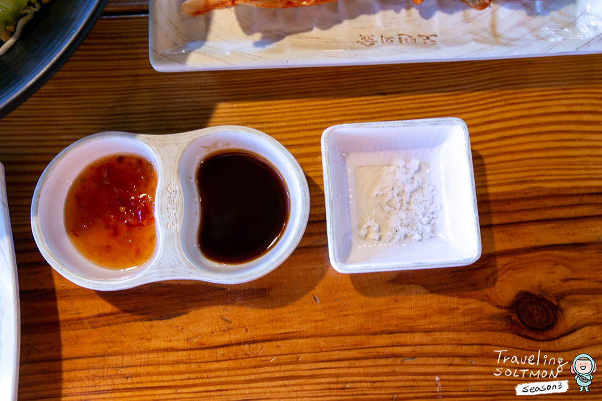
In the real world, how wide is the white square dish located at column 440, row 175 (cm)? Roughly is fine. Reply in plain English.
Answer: 9 cm wide.
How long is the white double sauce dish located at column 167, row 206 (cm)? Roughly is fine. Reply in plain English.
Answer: I'd guess 14 cm.
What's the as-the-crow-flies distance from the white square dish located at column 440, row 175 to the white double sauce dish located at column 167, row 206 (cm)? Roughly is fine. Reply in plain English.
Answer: My estimate is 15 cm.
